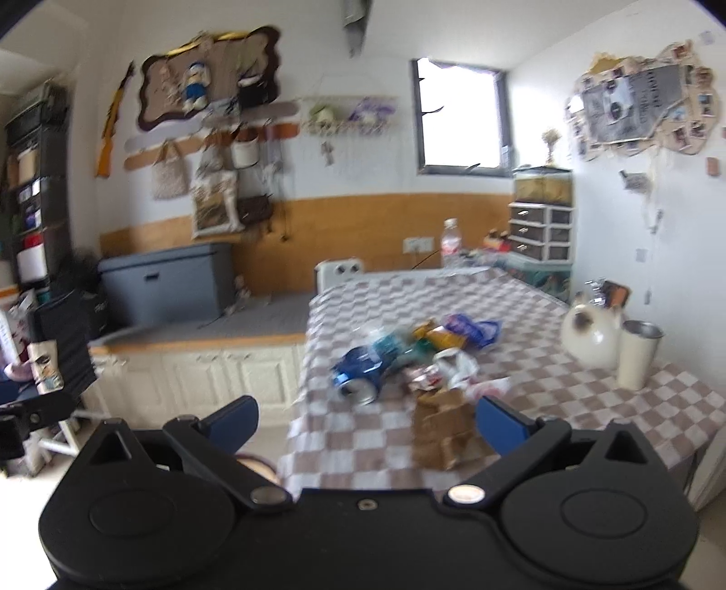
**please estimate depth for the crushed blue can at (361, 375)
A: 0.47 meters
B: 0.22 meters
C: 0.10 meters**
A

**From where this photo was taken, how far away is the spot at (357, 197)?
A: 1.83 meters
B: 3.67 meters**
A

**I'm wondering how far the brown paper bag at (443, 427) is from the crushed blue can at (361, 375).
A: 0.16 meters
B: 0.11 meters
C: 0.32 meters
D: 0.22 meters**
A

